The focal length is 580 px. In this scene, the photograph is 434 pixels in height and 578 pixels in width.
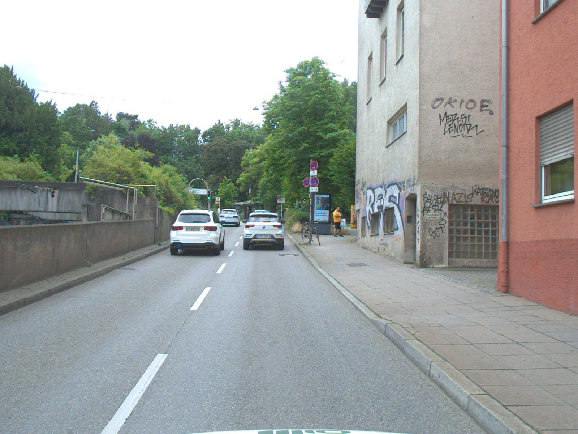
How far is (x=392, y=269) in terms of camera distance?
15366 mm

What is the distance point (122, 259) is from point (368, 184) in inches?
421

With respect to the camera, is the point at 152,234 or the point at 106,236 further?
the point at 152,234

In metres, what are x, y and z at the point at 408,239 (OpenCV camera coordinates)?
(3.54, 0.64, 17.45)

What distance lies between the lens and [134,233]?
20194 mm

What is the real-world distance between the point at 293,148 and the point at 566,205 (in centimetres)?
3098

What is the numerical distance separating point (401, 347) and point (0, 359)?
14.7 ft

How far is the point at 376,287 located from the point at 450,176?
5595 mm

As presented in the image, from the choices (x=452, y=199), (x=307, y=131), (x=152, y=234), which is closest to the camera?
(x=452, y=199)

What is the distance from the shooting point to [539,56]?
9.63m

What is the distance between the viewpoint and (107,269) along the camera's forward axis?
14566 millimetres

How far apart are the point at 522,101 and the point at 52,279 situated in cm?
952

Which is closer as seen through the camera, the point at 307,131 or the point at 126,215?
the point at 126,215

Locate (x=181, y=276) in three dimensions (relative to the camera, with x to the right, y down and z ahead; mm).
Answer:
(-2683, 1408, 14485)

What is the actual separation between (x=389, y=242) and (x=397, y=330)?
12.4 metres

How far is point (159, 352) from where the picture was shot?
662cm

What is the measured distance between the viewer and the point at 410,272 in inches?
574

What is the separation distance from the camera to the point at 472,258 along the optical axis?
52.4 feet

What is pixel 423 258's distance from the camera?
51.8 ft

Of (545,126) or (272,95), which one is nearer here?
(545,126)

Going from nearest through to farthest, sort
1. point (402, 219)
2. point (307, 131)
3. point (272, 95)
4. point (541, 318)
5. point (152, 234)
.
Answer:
point (541, 318) < point (402, 219) < point (152, 234) < point (307, 131) < point (272, 95)

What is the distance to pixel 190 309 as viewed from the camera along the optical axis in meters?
9.61

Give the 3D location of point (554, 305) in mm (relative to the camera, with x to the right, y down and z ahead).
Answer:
(3998, 1267, 8890)
